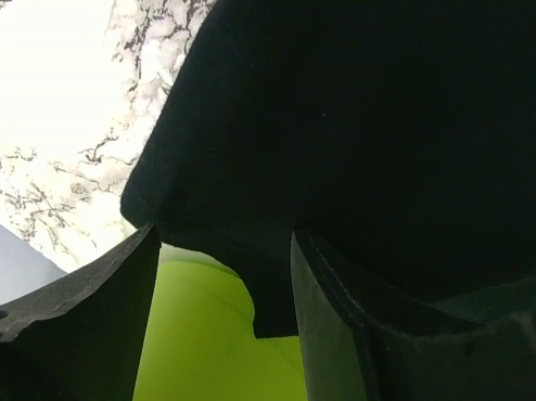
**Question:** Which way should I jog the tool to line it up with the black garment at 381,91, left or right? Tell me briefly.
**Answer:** Right, as far as I can tell.

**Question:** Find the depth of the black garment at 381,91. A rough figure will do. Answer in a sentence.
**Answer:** I'd estimate 10 cm.

